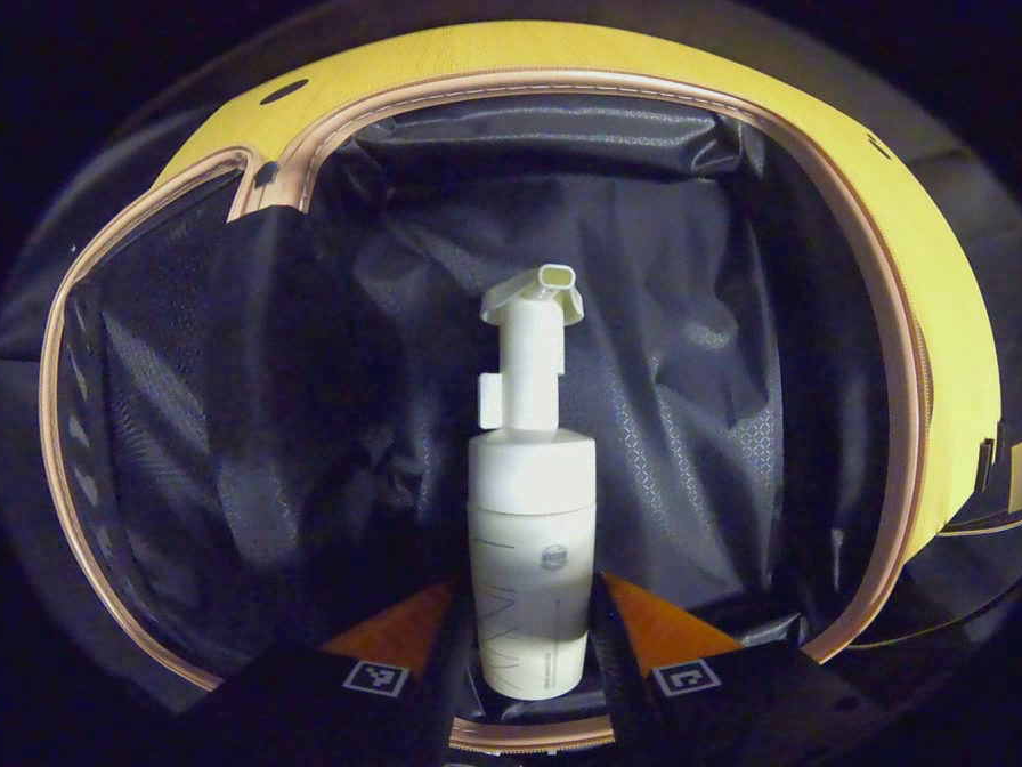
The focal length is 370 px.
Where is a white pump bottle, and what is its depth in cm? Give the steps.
Pixel: (529, 498)
Opposite edges: (470, 482), (594, 482)
Apparent size = 594 − 470 = 124 px
Physical size ≈ 3.6 cm
Depth = focal length × physical size / apparent size = 370 × 3.6 / 124 = 10.7 cm
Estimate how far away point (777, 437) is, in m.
0.169
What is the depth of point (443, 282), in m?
0.152
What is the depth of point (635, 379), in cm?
16.5
